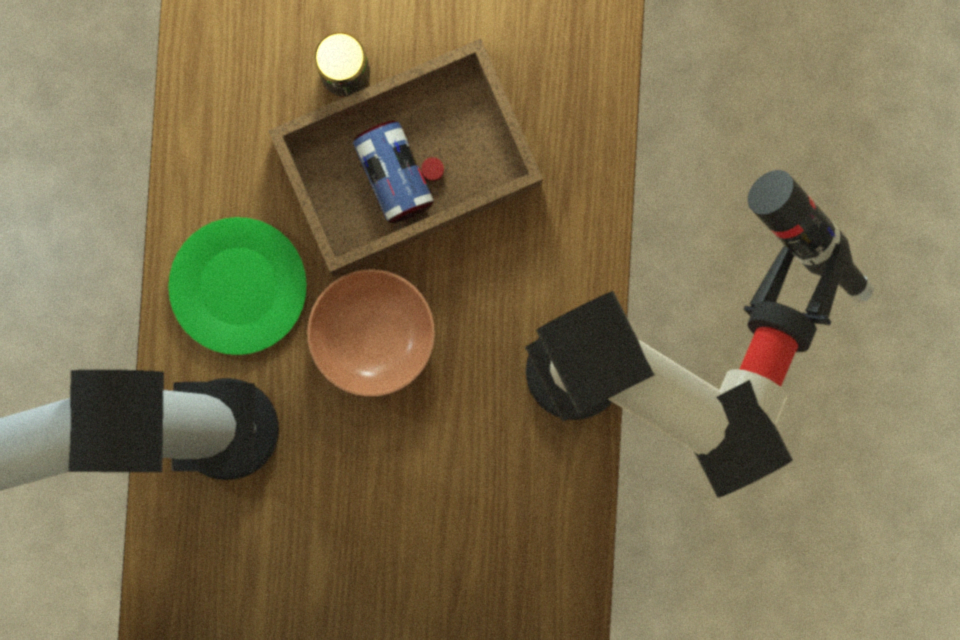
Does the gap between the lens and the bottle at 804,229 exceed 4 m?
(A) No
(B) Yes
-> A
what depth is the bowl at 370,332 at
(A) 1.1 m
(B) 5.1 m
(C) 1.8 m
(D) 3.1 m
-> D
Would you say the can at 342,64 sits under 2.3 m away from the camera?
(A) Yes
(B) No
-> B
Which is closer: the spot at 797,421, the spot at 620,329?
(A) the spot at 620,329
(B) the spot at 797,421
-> A
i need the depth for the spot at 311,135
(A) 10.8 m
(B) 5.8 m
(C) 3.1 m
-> C
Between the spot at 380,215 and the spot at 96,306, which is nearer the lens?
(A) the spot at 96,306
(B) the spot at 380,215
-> B
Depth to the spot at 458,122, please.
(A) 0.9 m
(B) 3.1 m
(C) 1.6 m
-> B
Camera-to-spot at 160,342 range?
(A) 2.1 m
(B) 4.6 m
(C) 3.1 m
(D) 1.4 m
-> C
